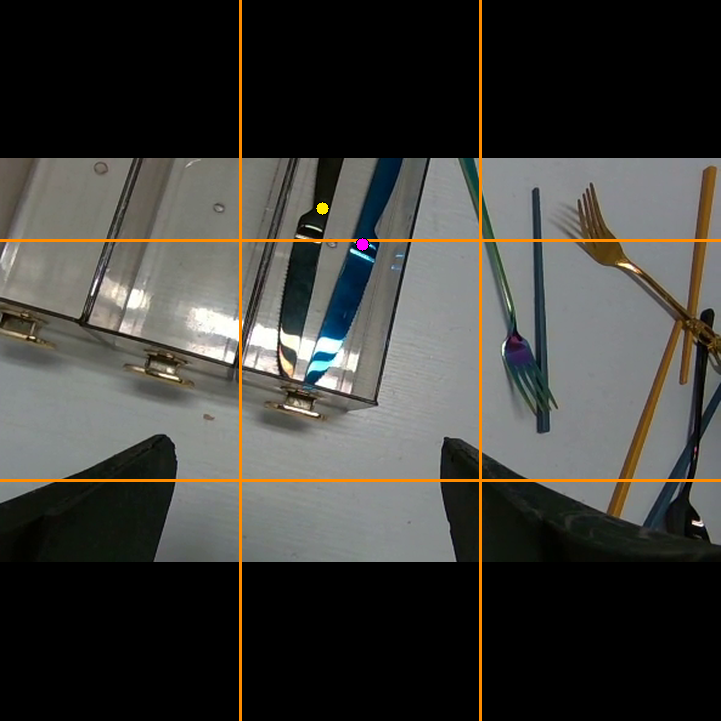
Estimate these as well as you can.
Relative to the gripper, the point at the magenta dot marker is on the right.
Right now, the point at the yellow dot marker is 9.1in from the gripper tips.
